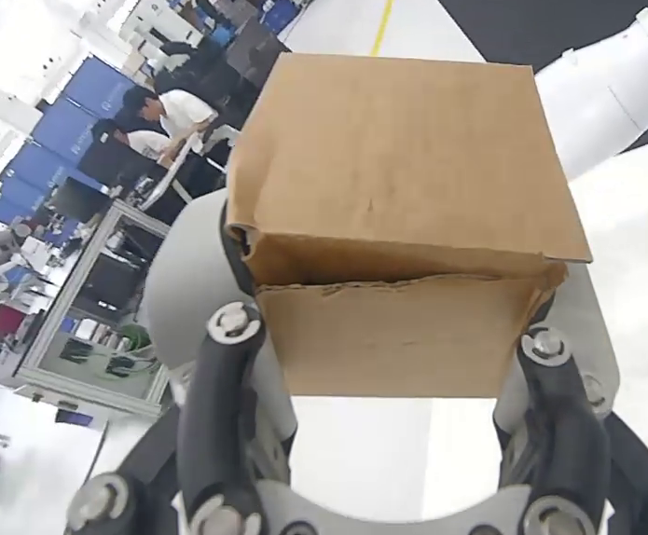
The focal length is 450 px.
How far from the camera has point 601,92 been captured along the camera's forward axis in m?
0.365

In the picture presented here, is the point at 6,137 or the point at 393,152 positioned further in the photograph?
the point at 6,137

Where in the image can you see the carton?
(399, 157)

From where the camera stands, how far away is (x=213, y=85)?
176.25 inches

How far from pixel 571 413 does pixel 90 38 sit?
817.7 cm

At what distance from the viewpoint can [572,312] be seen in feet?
0.307

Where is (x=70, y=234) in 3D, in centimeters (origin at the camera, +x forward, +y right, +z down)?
(359.1, -189.6, -25.4)

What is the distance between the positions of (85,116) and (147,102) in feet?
10.232

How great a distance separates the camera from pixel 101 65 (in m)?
5.963

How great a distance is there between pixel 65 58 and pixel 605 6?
7.833m

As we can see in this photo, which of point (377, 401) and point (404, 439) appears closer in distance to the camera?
point (404, 439)

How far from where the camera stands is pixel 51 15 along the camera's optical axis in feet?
22.686

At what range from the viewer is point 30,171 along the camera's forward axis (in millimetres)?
5620

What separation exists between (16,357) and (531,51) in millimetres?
3115

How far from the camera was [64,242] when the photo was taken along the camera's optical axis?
3559 millimetres

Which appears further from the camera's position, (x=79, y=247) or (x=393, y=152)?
(x=79, y=247)

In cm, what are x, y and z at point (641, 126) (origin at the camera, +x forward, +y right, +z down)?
(36.9, 29.6, -13.2)

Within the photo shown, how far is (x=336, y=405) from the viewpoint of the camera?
1.951 m
